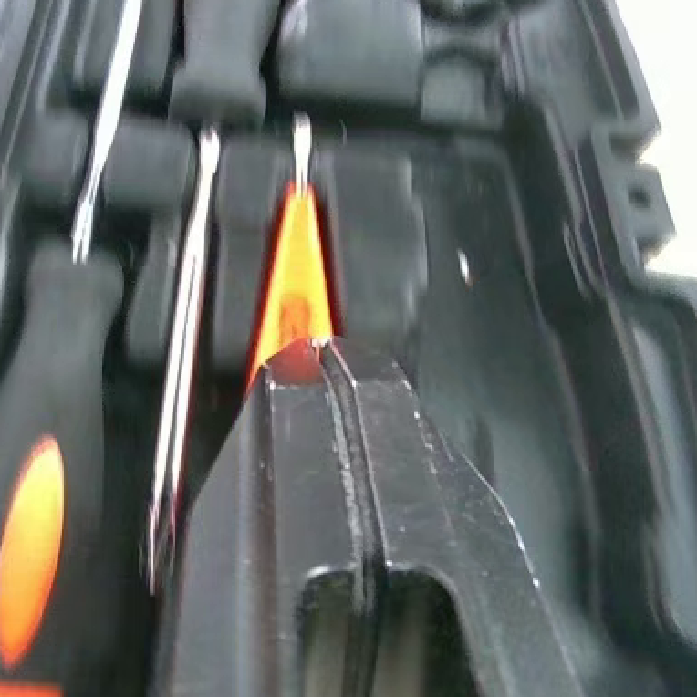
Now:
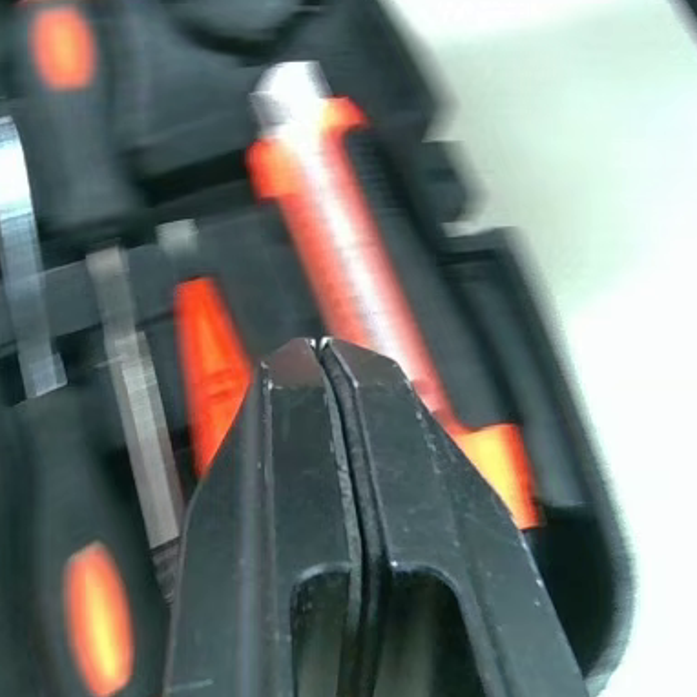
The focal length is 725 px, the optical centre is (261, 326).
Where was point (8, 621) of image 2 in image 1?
out of view
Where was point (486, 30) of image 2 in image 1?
[695, 110]
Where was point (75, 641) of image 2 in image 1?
out of view
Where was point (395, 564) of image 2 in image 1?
on the gripper
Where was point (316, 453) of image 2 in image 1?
on the gripper
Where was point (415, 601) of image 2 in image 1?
on the gripper
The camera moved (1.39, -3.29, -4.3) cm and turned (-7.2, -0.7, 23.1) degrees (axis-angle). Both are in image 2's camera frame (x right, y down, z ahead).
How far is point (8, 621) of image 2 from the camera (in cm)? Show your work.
Match in image 1: out of view, so can't triangulate
Depth by eye ≈ 15.7 cm
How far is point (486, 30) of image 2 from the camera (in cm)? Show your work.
Match in image 1: (695, 110)
Lens distortion: too large to triangulate
Depth by eye ≈ 23.2 cm
